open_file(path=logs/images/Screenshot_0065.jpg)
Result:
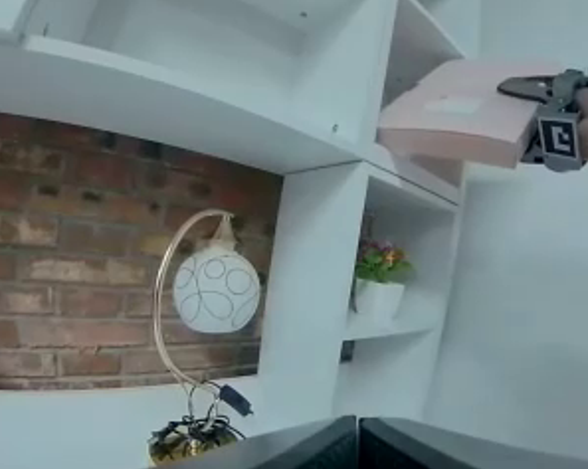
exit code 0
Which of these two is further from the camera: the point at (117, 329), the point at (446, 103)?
The point at (117, 329).
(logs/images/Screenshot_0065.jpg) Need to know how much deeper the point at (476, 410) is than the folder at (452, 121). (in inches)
6.8 inches.
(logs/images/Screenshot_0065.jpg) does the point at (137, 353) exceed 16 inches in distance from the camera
Yep.
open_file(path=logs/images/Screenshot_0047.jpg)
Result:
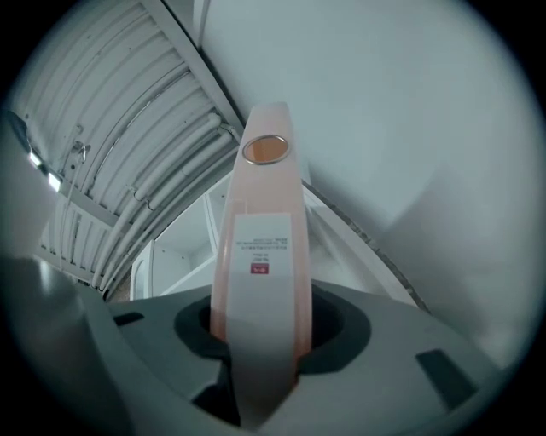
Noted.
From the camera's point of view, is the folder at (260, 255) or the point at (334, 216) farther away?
The point at (334, 216).
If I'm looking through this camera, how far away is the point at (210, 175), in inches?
41.6 inches.
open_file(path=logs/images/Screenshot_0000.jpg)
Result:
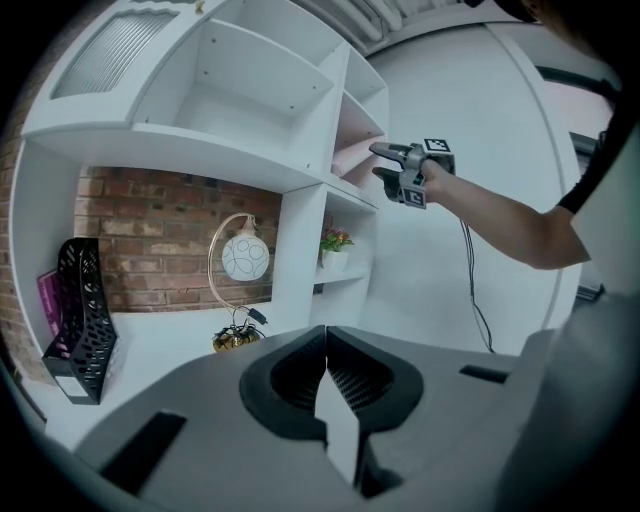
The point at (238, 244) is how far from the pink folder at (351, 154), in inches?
15.7 inches.
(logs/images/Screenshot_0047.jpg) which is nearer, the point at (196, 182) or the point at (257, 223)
The point at (257, 223).
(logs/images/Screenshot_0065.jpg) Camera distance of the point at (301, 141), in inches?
15.5 inches.
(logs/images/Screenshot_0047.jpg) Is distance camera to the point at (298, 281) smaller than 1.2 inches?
Nope.
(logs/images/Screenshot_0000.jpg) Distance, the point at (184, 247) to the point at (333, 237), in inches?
19.7 inches.
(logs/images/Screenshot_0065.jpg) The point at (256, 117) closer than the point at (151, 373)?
Yep.
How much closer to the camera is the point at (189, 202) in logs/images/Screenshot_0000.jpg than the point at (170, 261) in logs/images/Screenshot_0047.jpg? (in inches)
6.5 inches.
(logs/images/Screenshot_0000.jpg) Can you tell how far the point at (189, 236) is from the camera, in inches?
16.0 inches.
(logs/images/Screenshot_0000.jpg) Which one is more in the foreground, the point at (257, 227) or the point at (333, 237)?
The point at (333, 237).
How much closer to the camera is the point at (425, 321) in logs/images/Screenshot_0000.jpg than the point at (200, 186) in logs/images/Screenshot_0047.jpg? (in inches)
22.3 inches.
